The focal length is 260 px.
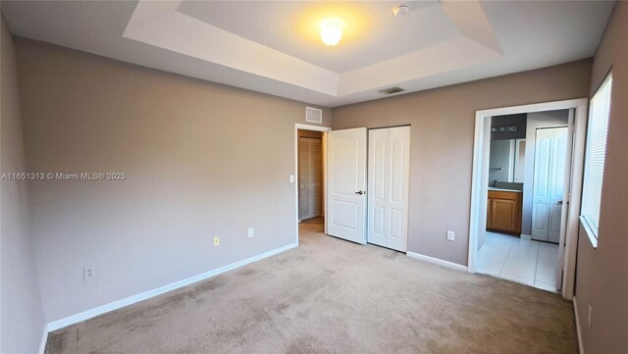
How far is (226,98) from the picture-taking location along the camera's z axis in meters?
3.27

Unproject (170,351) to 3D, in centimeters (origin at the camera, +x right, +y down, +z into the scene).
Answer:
(-110, 134, 198)

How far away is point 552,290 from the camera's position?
2787mm

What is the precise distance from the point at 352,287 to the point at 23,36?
3.68 meters

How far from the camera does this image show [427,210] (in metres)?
3.65

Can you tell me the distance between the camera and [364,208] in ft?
14.2

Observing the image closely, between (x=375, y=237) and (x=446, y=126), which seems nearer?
(x=446, y=126)

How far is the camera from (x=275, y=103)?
3.82m

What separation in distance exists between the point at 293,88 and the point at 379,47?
118cm

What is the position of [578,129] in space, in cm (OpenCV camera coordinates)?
(257, -46, 251)

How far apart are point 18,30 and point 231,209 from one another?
2.39m

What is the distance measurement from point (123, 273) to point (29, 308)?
2.56 ft

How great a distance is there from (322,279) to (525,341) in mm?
1898

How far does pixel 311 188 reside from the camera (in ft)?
20.4

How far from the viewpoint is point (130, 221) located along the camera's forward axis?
2.60m

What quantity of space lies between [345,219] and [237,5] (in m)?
3.51

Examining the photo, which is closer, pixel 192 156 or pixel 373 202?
pixel 192 156

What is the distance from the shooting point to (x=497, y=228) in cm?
489

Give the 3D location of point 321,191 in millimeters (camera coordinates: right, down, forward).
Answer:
(184, 369, 6480)

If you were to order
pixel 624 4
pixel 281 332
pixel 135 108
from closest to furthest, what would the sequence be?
pixel 624 4
pixel 281 332
pixel 135 108

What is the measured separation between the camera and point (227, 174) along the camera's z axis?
11.0 feet

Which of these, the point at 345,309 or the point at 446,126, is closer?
the point at 345,309

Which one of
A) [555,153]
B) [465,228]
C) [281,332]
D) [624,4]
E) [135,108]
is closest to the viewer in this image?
[624,4]
